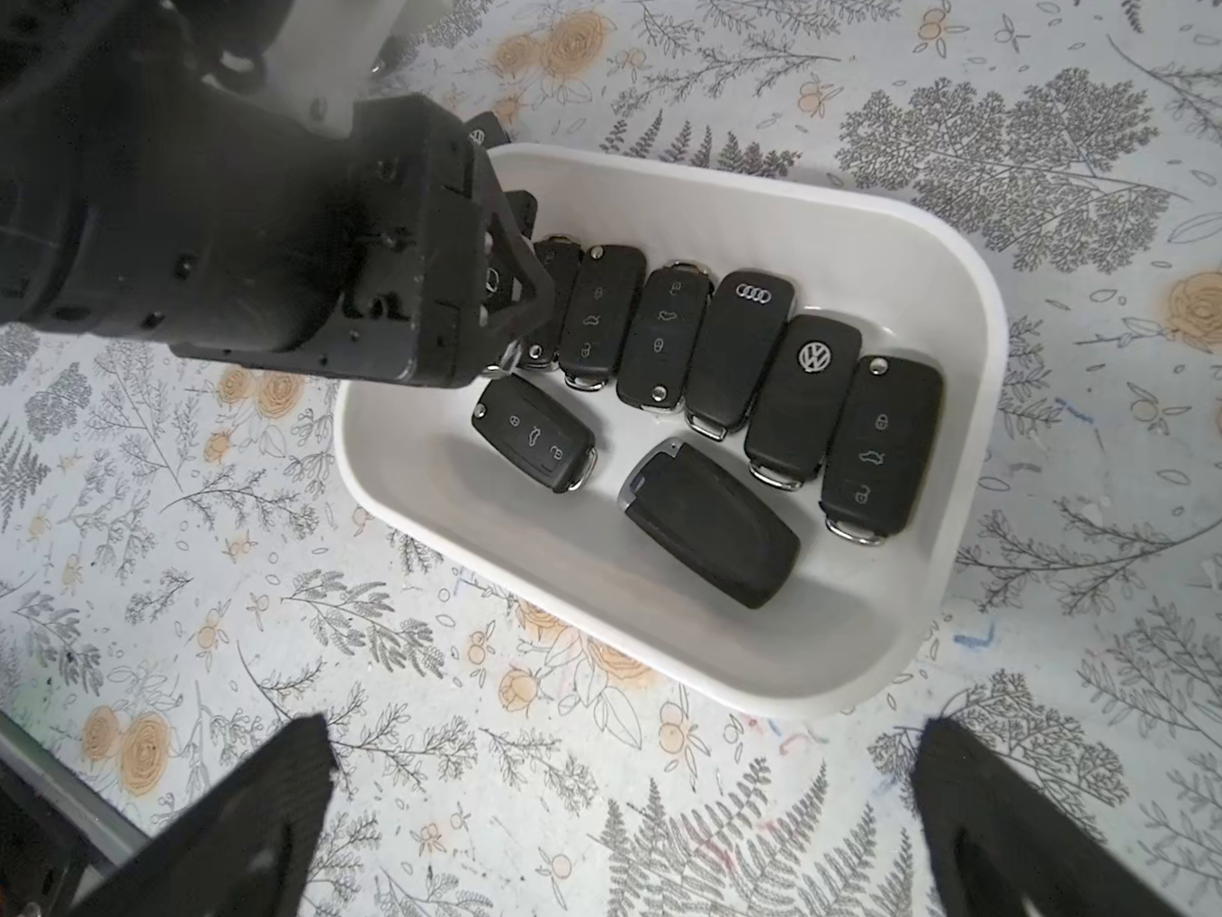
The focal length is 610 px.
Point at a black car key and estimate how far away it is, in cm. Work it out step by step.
Location: (806, 382)
Opposite edges: (771, 484), (829, 319)
Size in the image = √((829 − 771)² + (484 − 319)²) = 175 px
Actual size ≈ 6.9 cm
Depth = focal length × actual size ÷ size in the image = 610 × 6.9 ÷ 175 = 24.1 cm
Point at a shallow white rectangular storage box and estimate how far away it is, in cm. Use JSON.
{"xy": [878, 265], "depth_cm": 22.9}
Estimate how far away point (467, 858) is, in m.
0.26
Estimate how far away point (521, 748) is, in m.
0.27
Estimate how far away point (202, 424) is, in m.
0.39
